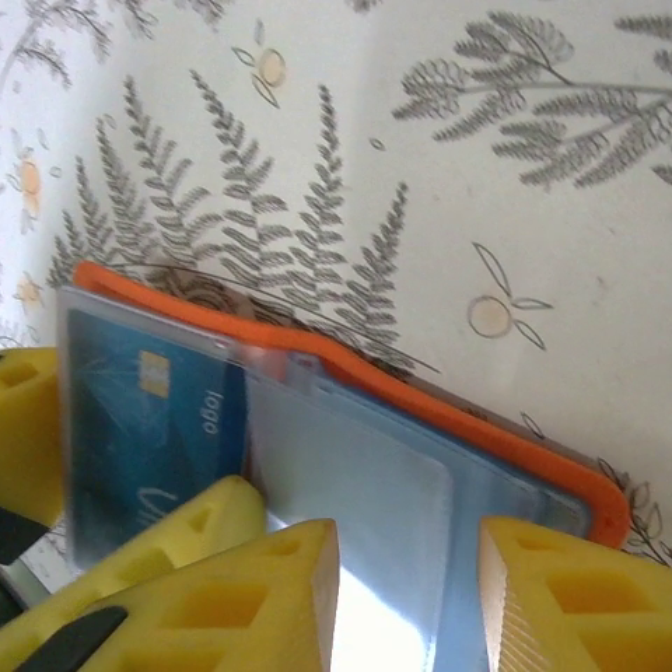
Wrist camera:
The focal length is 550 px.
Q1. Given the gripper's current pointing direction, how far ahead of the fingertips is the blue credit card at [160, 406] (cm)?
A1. approximately 4.7 cm

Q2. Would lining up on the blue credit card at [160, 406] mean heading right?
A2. no

